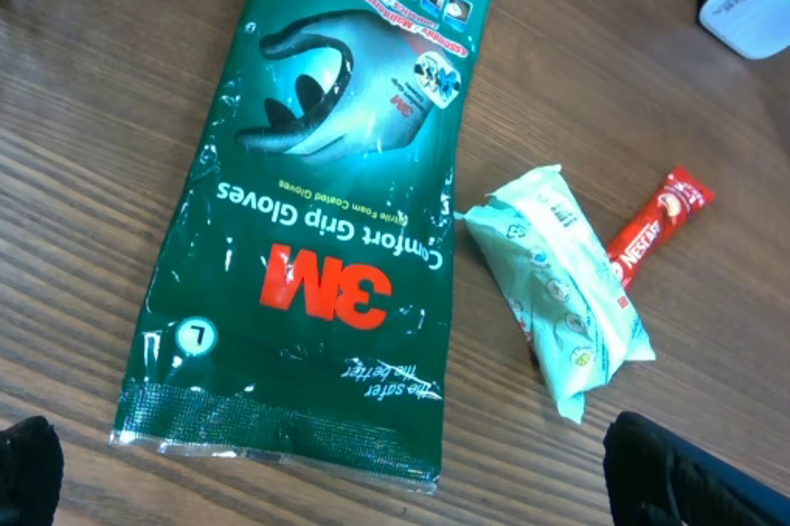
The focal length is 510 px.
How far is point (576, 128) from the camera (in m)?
0.340
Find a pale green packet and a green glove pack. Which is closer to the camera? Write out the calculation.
Pale green packet: pixel (531, 228), depth ≈ 25.3 cm
Green glove pack: pixel (289, 352), depth ≈ 21.3 cm
Comparison: 21.3 < 25.3
Closer: green glove pack
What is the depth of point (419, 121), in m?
0.264
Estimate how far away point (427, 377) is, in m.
0.232
